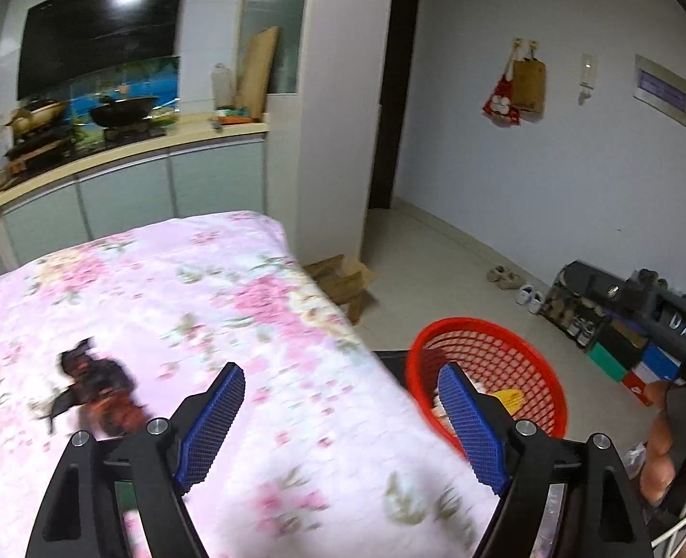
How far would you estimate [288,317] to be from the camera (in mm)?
298

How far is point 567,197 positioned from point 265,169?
163.4cm

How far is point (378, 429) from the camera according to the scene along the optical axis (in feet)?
0.679

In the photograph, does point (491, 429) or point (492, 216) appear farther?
point (492, 216)

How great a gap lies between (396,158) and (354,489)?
8.009 feet

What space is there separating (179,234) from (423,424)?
1.416 feet

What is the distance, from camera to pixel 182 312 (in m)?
0.286

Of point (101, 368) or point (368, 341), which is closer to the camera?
point (101, 368)

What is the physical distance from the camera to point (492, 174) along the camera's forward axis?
170.7cm

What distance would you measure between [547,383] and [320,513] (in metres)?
0.302

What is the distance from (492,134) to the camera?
1.596m

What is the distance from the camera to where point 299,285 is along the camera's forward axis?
348 millimetres

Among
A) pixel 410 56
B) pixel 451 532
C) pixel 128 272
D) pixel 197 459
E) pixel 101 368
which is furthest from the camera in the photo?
pixel 410 56

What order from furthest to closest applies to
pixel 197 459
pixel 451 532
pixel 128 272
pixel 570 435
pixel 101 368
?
pixel 570 435 → pixel 128 272 → pixel 101 368 → pixel 451 532 → pixel 197 459

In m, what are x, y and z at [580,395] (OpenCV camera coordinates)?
(1.137, 0.536, 0.998)

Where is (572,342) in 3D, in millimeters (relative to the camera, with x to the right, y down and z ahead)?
(1306, 342, 1285)

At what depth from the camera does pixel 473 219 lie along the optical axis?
1.955 metres

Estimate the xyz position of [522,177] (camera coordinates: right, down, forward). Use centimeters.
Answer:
(112.4, -64.5, 154.0)

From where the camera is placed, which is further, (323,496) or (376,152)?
(376,152)

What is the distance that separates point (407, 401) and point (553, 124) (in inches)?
72.42

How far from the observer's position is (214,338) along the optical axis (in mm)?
262

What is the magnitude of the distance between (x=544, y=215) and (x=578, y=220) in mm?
230

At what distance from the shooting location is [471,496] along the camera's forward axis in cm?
16.2
